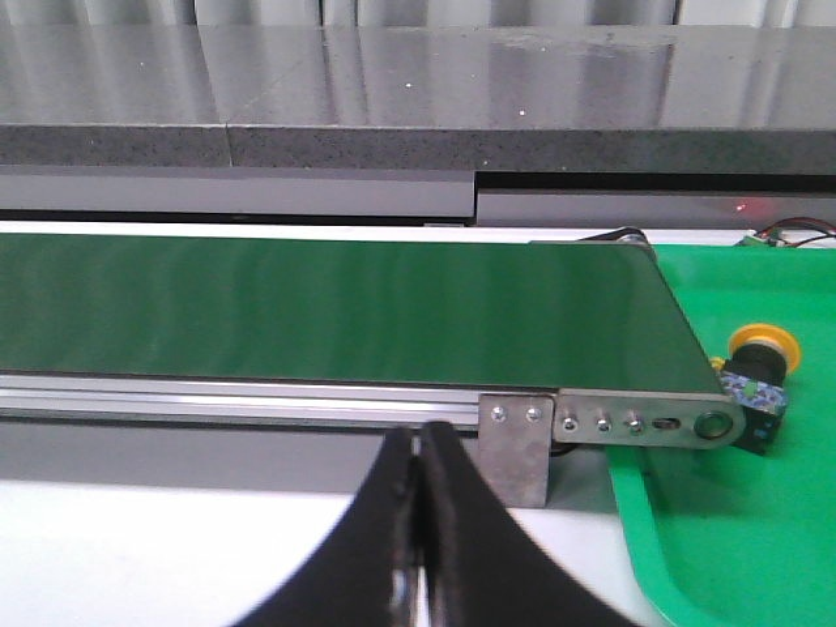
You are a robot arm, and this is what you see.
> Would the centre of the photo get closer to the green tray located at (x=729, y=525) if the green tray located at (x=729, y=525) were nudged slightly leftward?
yes
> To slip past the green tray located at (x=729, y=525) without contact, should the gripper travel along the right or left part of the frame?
left
